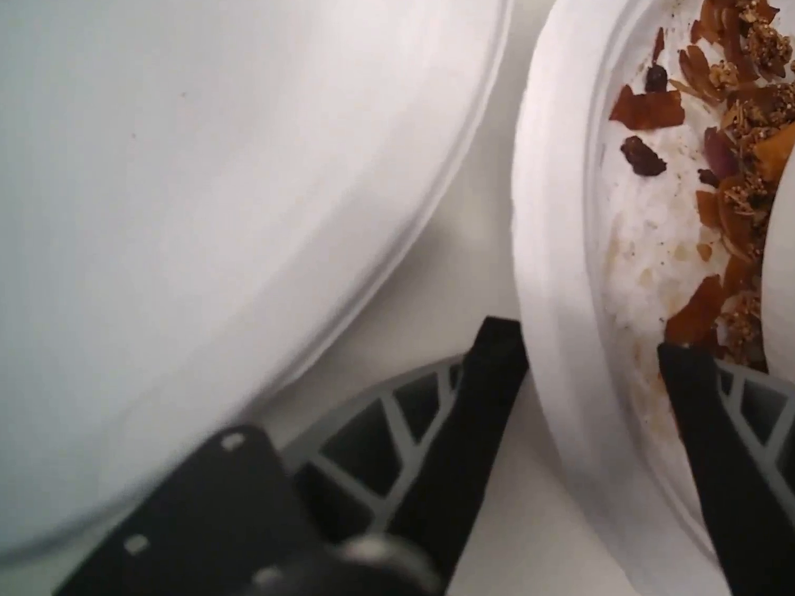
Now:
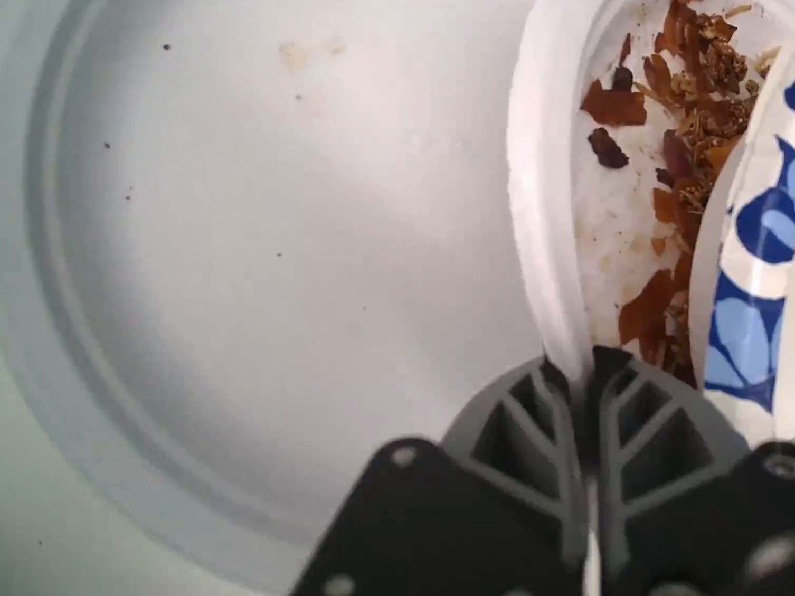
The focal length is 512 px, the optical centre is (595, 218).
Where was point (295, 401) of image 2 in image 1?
out of view
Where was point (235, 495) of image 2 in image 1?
out of view
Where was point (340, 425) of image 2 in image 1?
out of view
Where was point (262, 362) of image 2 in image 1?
out of view
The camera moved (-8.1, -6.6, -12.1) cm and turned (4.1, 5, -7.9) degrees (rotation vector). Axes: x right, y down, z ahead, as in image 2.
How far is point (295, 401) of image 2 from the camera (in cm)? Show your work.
Same point in image 1: out of view, so can't triangulate
Depth by eye ≈ 13.3 cm
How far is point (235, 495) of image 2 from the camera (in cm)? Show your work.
Same point in image 1: out of view, so can't triangulate
Depth by eye ≈ 11.9 cm
